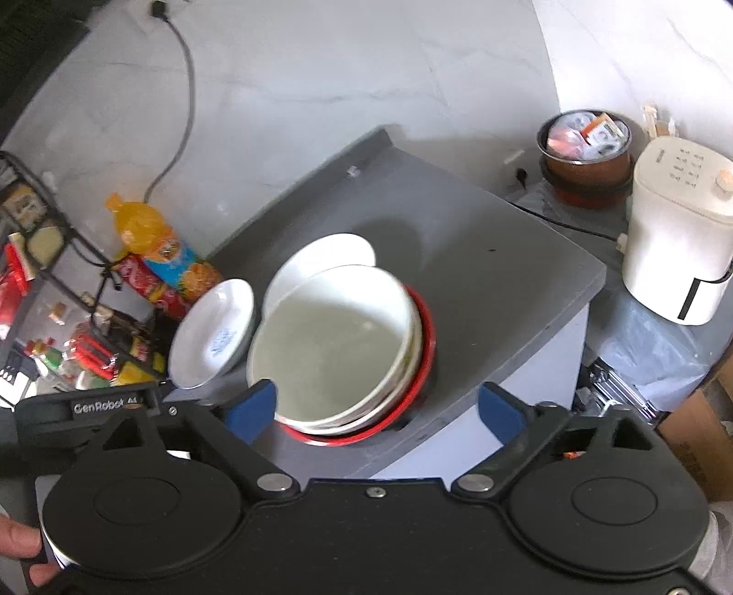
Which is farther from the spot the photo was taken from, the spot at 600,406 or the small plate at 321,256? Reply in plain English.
The spot at 600,406 is farther.
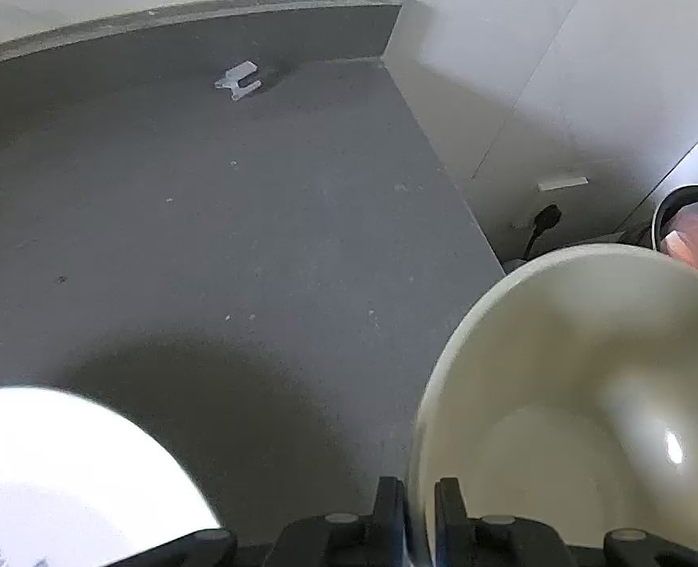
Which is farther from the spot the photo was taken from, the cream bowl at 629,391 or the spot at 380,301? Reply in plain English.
The spot at 380,301 is farther.
